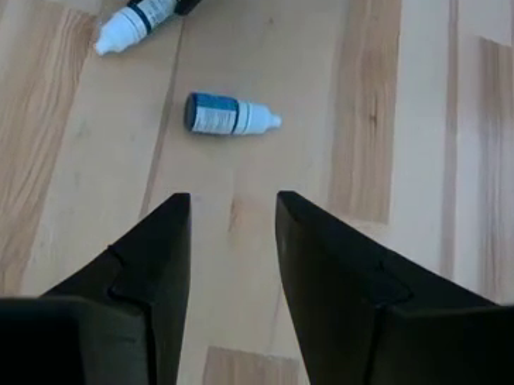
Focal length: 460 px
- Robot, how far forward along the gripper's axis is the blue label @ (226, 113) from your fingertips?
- 0.12 m
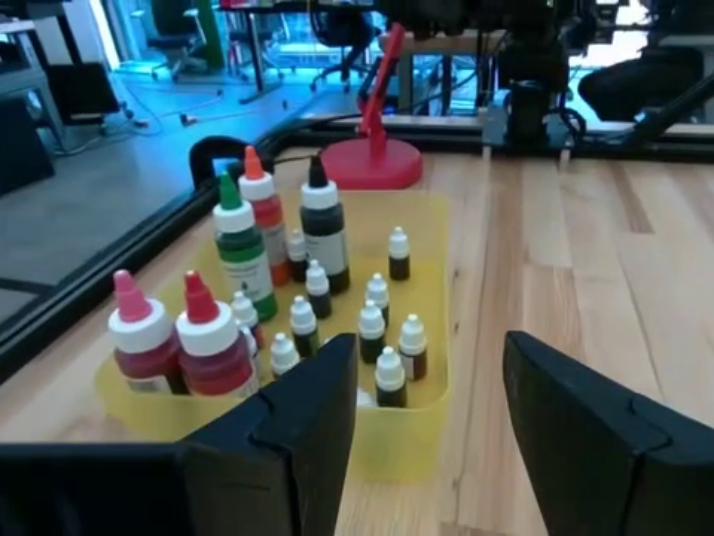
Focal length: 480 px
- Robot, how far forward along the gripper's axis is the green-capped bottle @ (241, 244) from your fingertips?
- 0.23 m
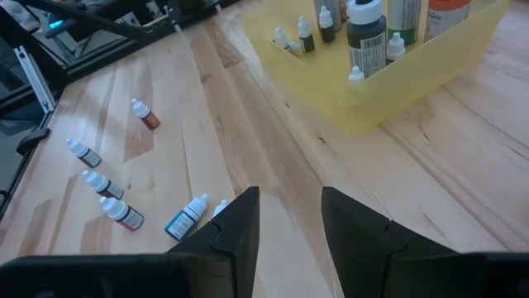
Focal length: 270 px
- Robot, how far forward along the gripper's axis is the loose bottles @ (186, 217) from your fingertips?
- 0.11 m
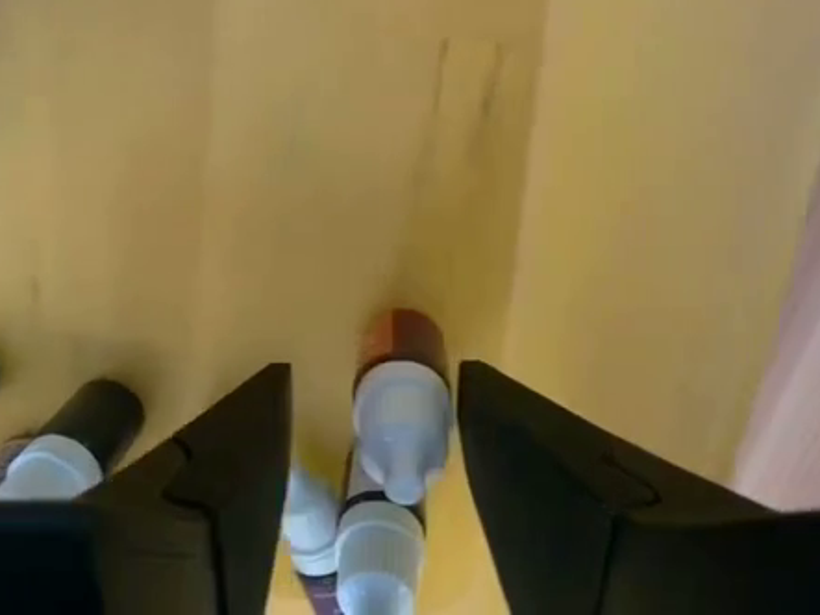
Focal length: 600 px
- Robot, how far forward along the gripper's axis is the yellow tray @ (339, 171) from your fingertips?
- 0.03 m
